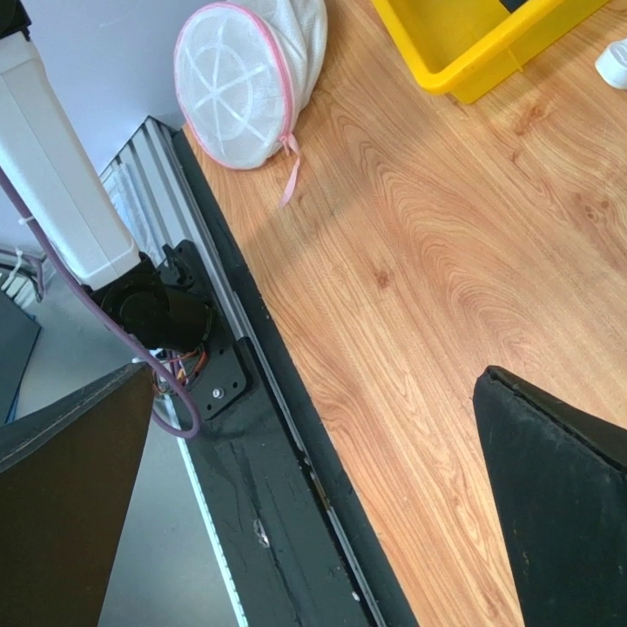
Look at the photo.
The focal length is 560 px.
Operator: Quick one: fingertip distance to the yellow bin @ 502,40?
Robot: 33.8 cm
